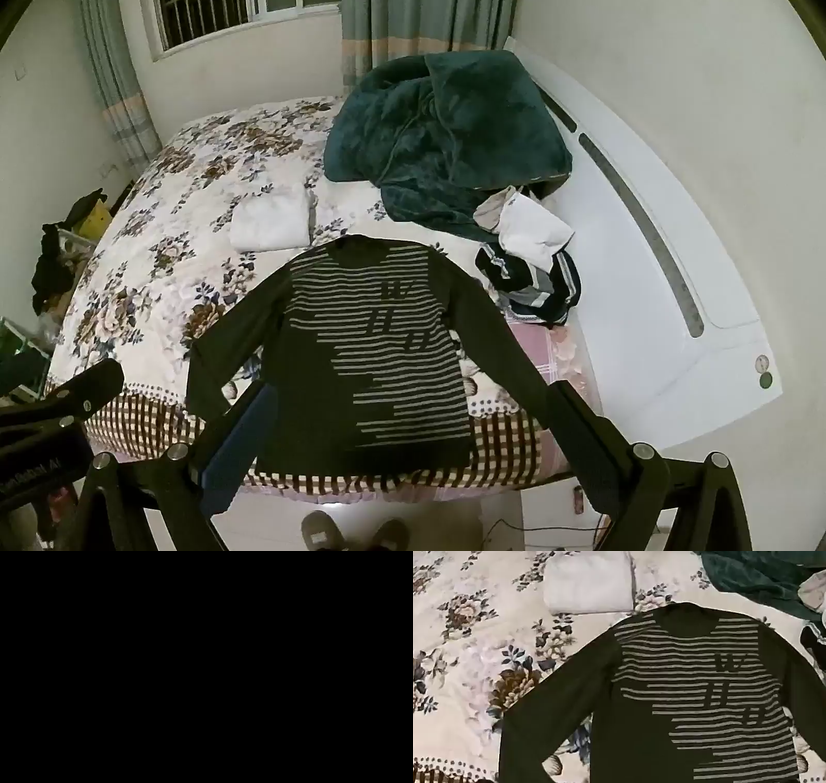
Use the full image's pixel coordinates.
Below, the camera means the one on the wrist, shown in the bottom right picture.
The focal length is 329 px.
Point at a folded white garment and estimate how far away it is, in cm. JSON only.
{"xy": [589, 584], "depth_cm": 68.7}
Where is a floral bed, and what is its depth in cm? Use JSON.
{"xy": [447, 622], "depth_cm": 70.3}
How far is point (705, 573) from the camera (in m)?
0.761
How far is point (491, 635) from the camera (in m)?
0.678
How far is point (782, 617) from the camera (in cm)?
69.3
